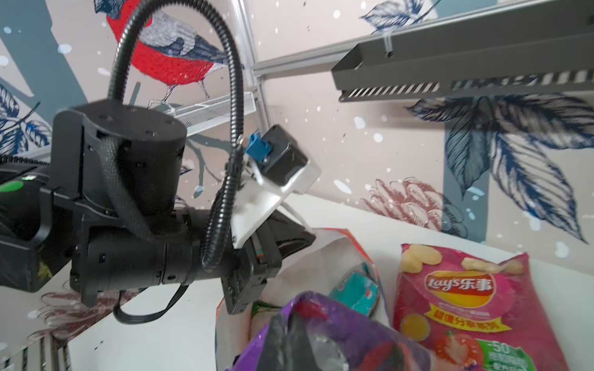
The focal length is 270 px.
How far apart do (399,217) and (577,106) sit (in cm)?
39.6

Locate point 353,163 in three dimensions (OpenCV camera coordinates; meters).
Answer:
(0.160, -0.059, 0.767)

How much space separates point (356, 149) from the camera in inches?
29.24

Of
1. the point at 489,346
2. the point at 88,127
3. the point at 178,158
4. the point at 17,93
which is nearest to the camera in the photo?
the point at 88,127

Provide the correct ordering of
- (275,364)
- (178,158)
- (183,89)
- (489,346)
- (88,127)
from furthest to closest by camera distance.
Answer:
(183,89) → (489,346) → (178,158) → (88,127) → (275,364)

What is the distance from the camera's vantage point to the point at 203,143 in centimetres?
79.3

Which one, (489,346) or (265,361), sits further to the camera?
(489,346)

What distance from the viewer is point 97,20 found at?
1.872 feet

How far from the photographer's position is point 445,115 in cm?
55.7

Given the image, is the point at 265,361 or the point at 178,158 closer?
the point at 265,361

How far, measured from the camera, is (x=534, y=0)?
0.365 m

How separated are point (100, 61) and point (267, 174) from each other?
640mm

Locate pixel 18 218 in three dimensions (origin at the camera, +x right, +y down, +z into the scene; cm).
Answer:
(-17.8, 2.0, 16.4)

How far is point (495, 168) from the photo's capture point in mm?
535

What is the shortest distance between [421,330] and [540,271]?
0.292 metres

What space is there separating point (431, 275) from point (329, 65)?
1.673ft

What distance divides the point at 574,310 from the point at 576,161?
0.719 ft

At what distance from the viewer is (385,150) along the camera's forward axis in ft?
2.240

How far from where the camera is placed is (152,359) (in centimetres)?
50.0

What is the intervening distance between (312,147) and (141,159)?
72.2cm

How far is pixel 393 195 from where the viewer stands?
2.351ft

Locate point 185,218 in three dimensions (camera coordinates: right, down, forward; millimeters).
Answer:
(-90, 24, 214)

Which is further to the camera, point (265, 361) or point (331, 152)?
point (331, 152)
